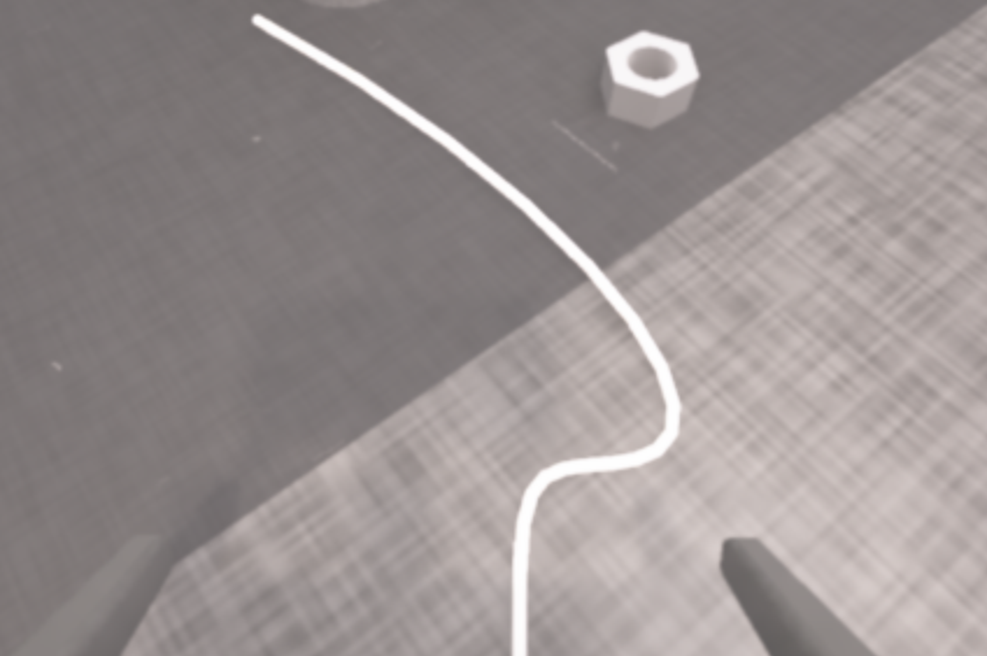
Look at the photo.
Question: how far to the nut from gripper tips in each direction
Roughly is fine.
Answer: 0.09m right, 0.10m up and 0.19m forward

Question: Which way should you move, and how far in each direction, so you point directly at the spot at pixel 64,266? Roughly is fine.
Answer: 0.14m left and 0.03m up

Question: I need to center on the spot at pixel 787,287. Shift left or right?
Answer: right

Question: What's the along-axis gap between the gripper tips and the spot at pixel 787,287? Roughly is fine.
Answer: 0.12m

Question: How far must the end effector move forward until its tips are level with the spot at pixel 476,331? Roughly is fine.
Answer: 0.11m

